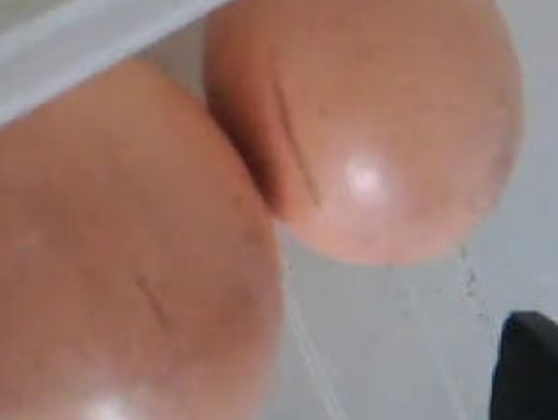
the point at <184, 106> distance to camera	113 millimeters.
range to the point at <256, 307>	112 millimeters.
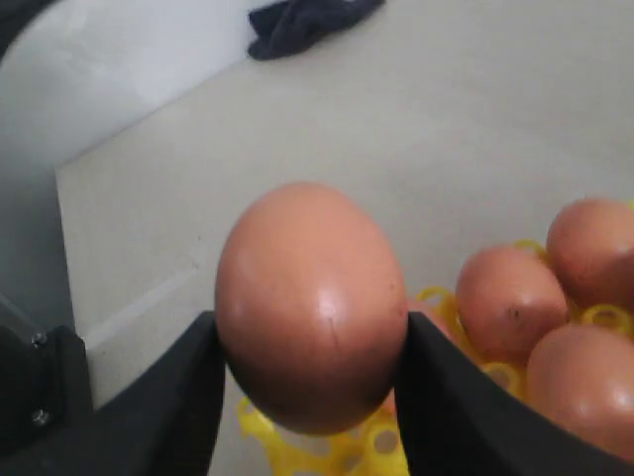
the brown egg at pixel <309, 260> distance to camera	101 millimeters.
range to the yellow tray at pixel <328, 448>	228 millimeters.
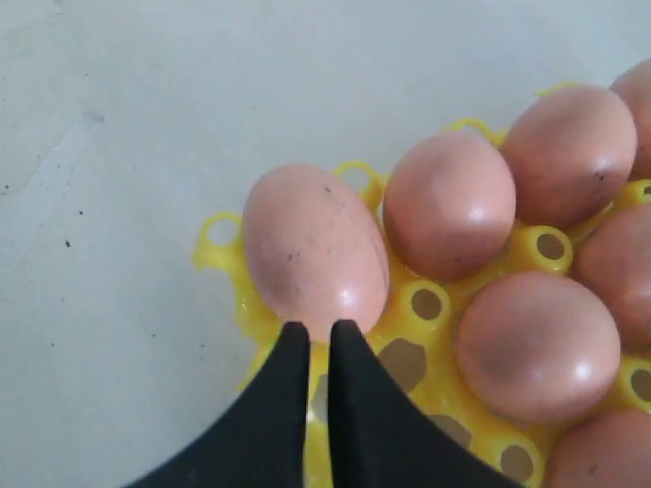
the corner egg at pixel <316, 249> distance to camera	144 millimeters.
range to the point at <572, 176>	165 millimeters.
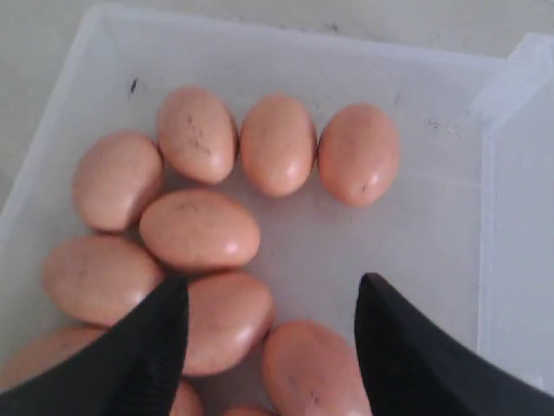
the brown eggs at pixel <199, 230> distance to camera	196 millimeters.
range to the point at <320, 88>	277 millimeters.
